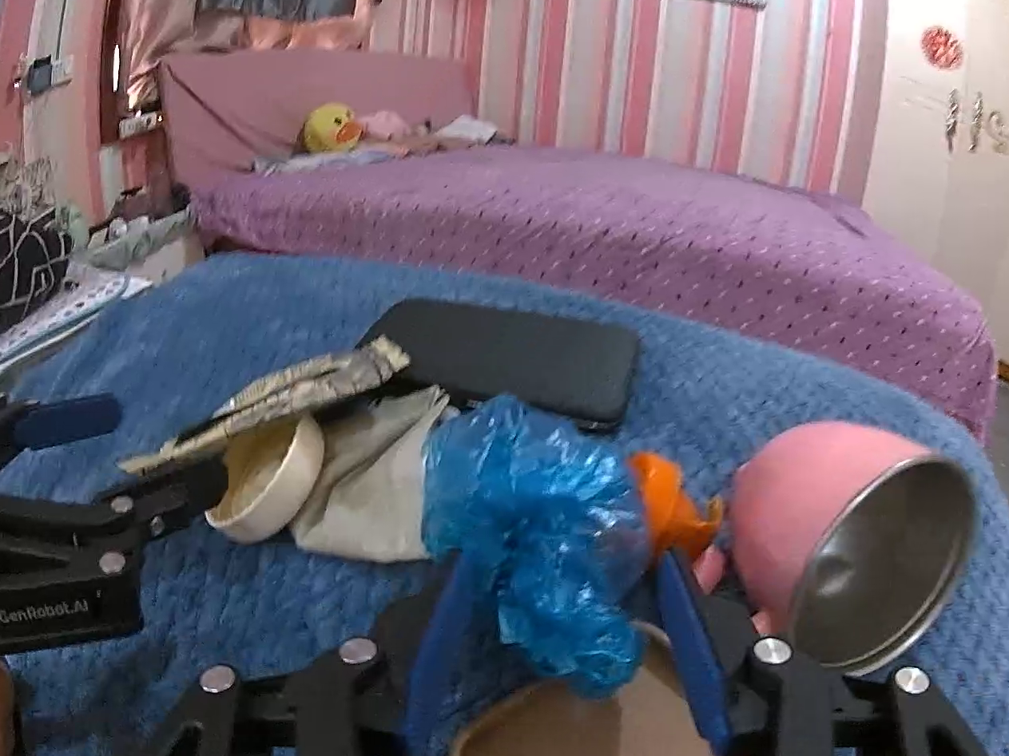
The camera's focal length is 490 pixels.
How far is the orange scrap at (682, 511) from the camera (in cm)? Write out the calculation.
True size: about 3.6 cm
Edges: (669, 460), (695, 559)
Size in pixels = sqrt((695 - 669)^2 + (559 - 460)^2) = 102 px
Depth = focal length * true size / size in pixels = 490 * 3.6 / 102 = 17.3 cm
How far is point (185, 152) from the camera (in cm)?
105.3
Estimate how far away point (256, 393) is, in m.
0.20
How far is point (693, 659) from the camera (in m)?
0.08
